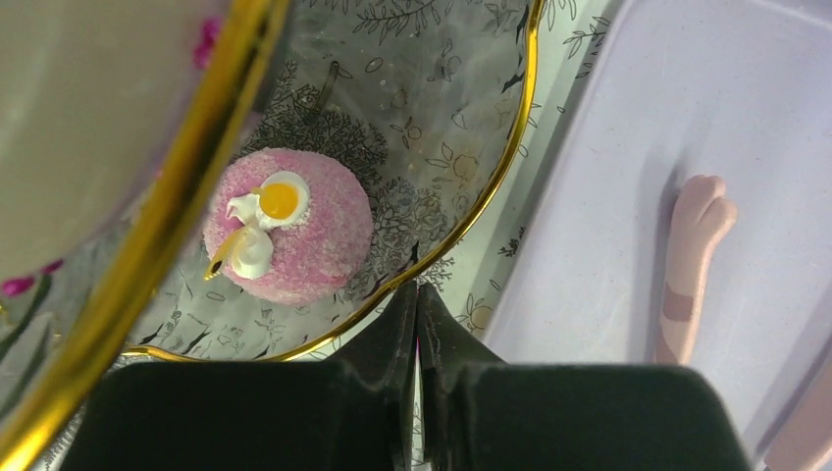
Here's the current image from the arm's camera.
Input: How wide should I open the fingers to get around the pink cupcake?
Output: 6 cm
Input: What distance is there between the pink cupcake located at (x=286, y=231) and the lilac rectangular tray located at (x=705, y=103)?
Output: 15 cm
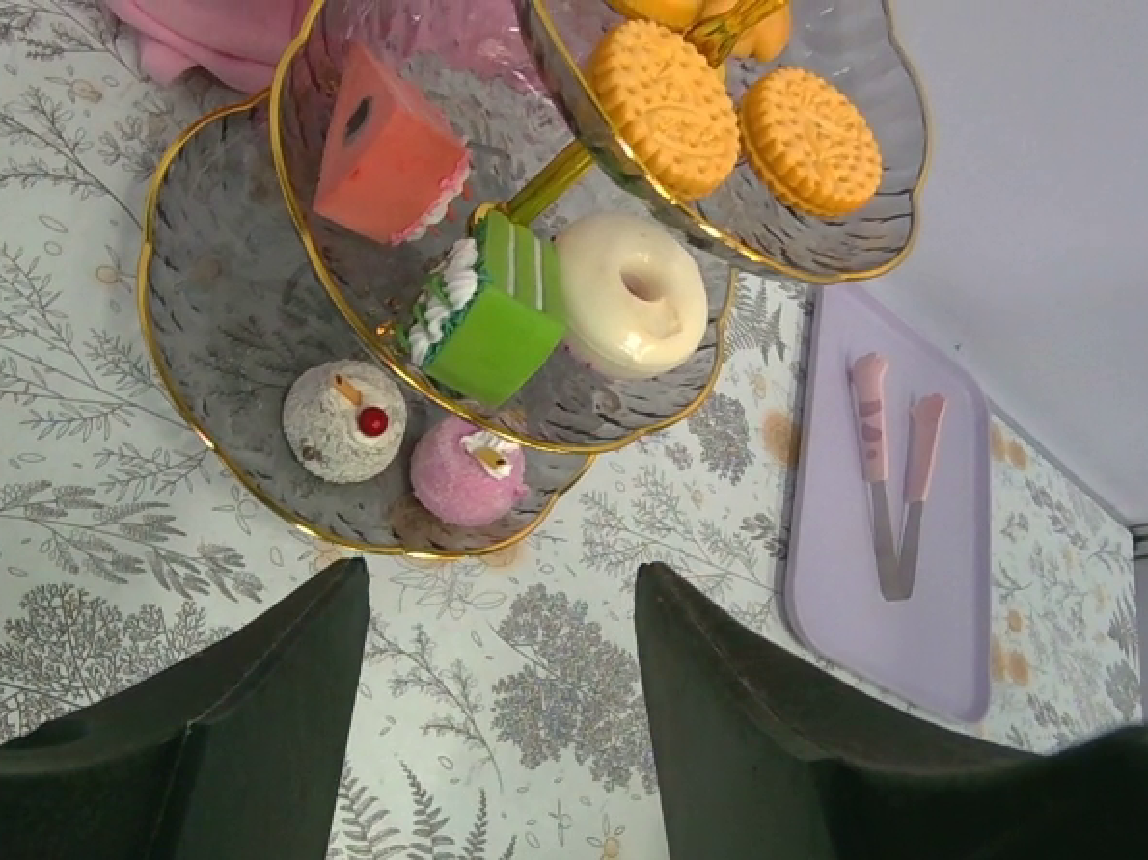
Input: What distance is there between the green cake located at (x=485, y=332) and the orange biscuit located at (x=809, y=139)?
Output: 11 cm
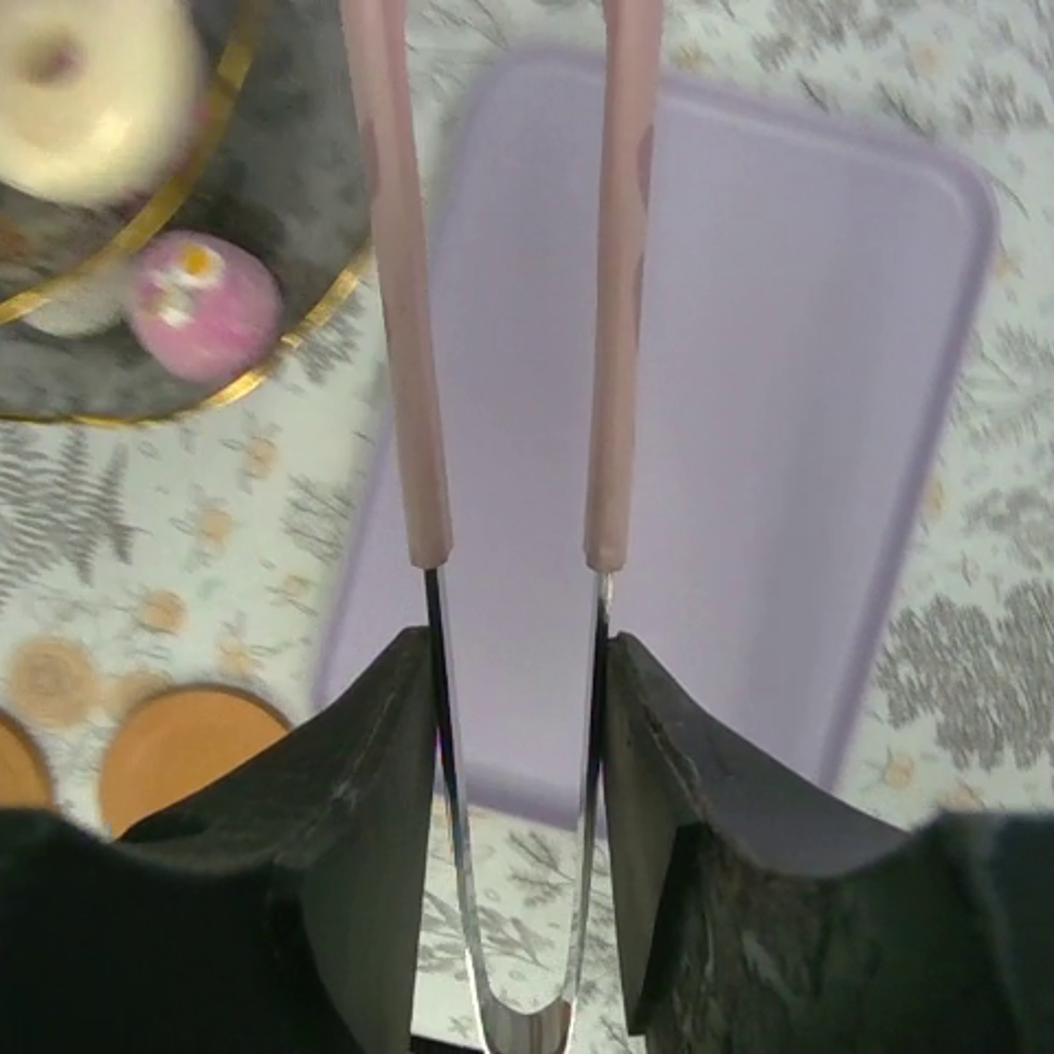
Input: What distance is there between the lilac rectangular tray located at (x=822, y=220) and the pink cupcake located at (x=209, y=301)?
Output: 24 cm
